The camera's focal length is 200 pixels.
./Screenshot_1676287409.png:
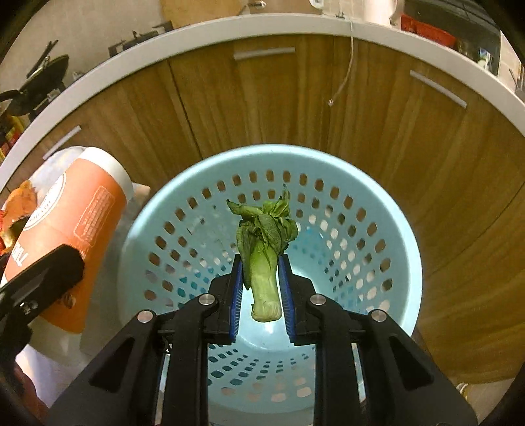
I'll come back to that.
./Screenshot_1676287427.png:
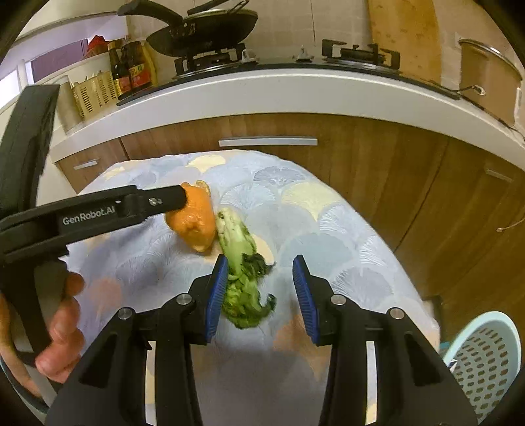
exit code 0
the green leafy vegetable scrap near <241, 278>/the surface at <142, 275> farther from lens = The surface at <142, 275>.
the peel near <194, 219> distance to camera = 140 millimeters.
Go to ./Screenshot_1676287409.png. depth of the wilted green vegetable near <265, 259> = 112 millimeters.
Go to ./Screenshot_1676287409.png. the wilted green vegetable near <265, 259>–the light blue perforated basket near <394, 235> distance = 122 millimeters.
